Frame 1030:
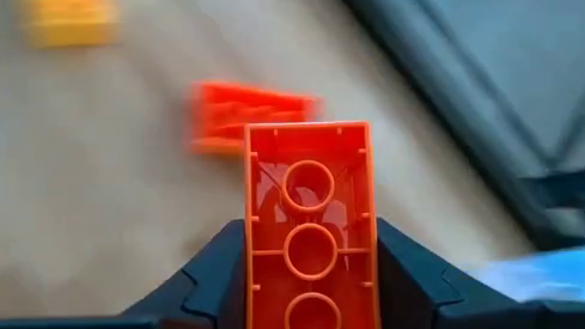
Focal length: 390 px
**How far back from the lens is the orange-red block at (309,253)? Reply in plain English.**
It's about 90 mm away.

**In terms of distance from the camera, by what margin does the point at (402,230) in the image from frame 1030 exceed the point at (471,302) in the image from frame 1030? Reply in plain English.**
Around 179 mm, I think.

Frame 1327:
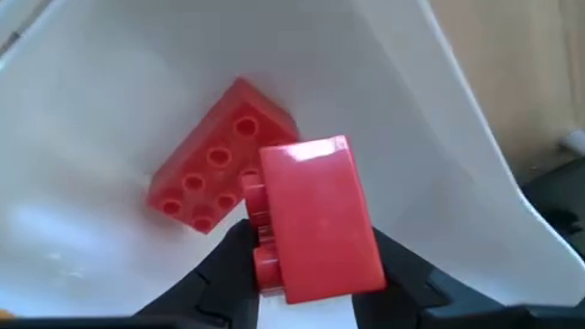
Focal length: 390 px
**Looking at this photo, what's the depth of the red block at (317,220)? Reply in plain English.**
Estimated at 77 mm.

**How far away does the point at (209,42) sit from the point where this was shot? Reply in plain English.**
148 mm.

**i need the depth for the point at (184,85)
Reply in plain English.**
That's 156 mm.

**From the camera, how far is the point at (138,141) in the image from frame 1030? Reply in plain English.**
Roughly 186 mm from the viewpoint.

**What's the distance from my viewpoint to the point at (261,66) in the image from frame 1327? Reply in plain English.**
Roughly 158 mm from the viewpoint.

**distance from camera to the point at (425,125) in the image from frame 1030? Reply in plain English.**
Its depth is about 273 mm.

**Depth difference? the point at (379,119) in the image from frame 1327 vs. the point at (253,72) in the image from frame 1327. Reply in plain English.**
Something like 25 mm.

